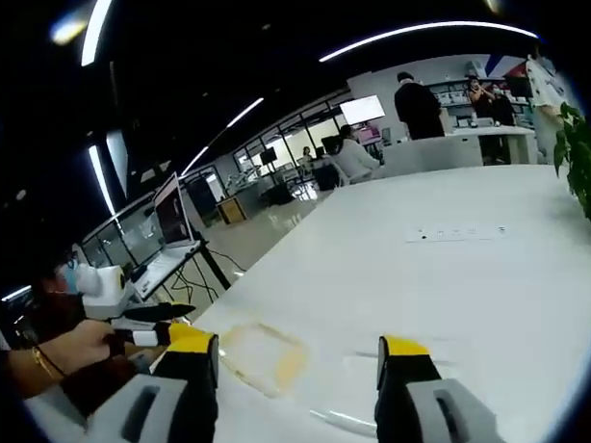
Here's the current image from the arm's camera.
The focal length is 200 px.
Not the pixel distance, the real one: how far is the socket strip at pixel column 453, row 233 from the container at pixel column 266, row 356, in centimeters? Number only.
46.6
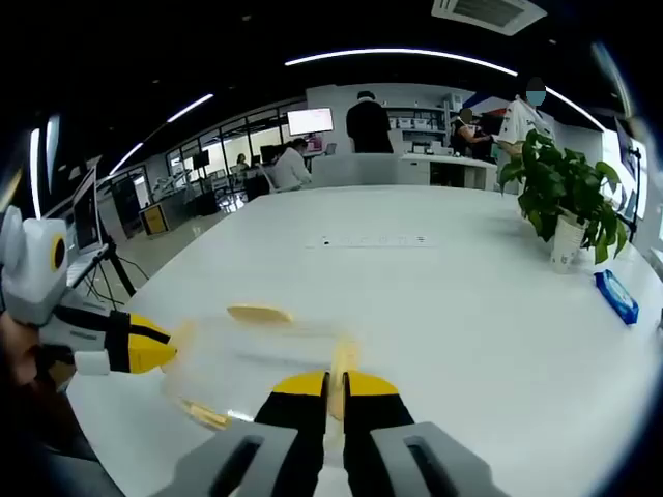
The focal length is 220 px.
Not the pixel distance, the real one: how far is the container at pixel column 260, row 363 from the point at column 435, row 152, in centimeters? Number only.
388.2
